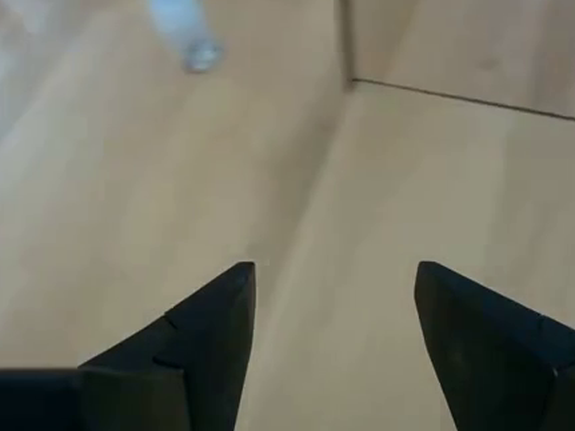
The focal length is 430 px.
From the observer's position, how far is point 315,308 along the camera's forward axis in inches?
8.48

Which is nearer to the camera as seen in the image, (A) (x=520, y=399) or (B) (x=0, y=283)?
(A) (x=520, y=399)

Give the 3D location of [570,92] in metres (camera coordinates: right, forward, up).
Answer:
(0.193, 0.288, 0.084)

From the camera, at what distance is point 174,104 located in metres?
0.34

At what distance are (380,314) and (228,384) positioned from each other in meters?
0.14

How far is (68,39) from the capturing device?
0.39m

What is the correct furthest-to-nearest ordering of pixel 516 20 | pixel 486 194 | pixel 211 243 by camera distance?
pixel 516 20, pixel 211 243, pixel 486 194

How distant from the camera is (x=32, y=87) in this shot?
0.38 meters

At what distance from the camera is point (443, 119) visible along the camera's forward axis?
0.799ft

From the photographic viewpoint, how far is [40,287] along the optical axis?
0.30m

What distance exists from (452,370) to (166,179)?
0.870ft

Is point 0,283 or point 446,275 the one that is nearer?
point 446,275

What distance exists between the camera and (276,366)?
0.681 ft

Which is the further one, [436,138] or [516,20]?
[516,20]

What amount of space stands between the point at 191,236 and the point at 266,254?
0.05 metres

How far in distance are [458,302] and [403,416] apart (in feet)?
0.43

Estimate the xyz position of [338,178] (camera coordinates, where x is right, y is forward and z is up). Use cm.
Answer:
(2.8, 24.1, 2.1)

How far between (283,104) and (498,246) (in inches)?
7.21

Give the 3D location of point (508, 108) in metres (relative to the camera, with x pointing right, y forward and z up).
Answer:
(0.125, 0.239, 0.060)

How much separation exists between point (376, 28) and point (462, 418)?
31.7cm

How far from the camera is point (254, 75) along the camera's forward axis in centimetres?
33.9

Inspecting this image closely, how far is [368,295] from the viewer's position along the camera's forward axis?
0.700ft

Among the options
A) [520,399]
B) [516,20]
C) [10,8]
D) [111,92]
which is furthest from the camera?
[10,8]
